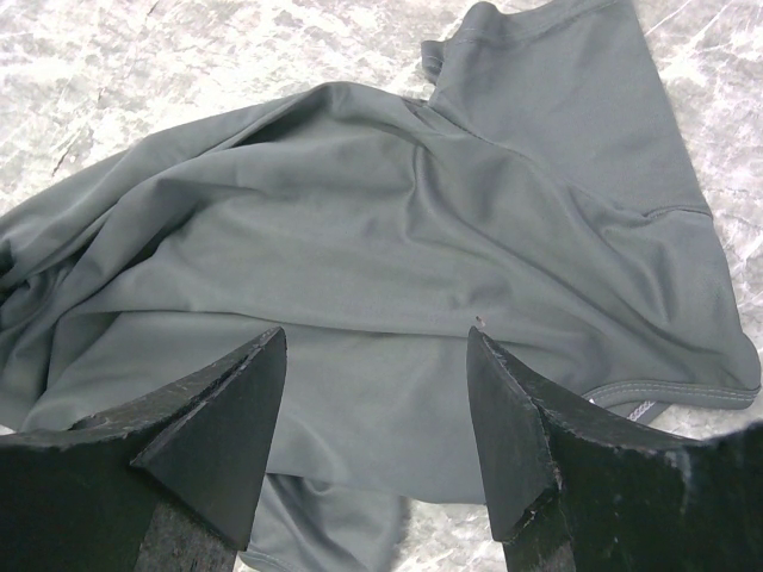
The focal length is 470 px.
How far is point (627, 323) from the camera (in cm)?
26.8
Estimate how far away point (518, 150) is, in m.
0.29
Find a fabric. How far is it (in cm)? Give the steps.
Location: (526, 203)
Endpoints: (271, 102), (431, 500)
Apparent span = √((431 - 271)² + (500 - 102)²) = 429 px
Physical span ≈ 28.0 cm
Depth = focal length × physical span / apparent span = 470 × 28.0 / 429 = 30.7 cm
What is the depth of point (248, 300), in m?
0.28
